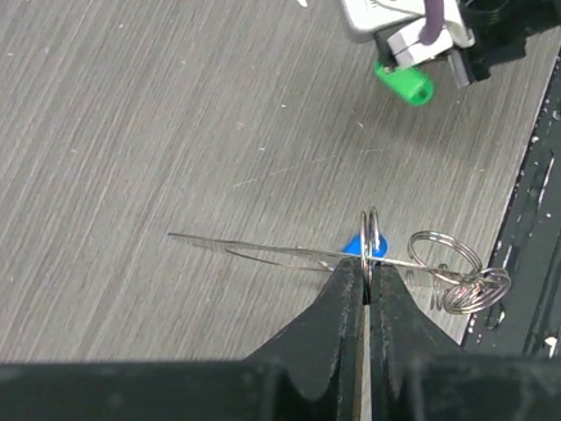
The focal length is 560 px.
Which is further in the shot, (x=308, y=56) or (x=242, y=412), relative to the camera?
(x=308, y=56)

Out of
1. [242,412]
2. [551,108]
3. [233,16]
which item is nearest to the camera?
[242,412]

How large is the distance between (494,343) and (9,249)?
328 millimetres

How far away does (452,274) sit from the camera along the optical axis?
36.5 cm

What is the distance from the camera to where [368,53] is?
0.397 m

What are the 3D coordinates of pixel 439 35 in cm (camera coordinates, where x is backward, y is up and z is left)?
(-22.3, 7.3, -6.6)

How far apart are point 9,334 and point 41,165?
11.2 centimetres

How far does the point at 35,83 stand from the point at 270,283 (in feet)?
0.715

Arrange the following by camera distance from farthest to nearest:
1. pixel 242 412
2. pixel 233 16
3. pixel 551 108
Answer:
1. pixel 233 16
2. pixel 551 108
3. pixel 242 412

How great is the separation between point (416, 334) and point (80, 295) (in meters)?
0.336

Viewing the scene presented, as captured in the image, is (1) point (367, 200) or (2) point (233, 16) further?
(2) point (233, 16)

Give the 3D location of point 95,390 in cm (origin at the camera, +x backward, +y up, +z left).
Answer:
(-3.6, -1.1, 1.1)

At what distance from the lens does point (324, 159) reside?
1.272ft

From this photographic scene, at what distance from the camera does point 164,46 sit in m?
0.414

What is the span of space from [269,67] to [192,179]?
0.317 ft

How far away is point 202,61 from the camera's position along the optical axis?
40.9 cm

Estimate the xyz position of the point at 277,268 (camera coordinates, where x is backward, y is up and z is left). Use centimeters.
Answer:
(-37.9, -3.9, 0.0)

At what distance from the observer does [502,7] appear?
26.1 centimetres

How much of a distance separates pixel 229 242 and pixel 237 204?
27 millimetres

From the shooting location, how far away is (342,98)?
0.394 m

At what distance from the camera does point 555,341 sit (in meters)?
0.349

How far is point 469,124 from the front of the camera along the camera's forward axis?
0.381 metres
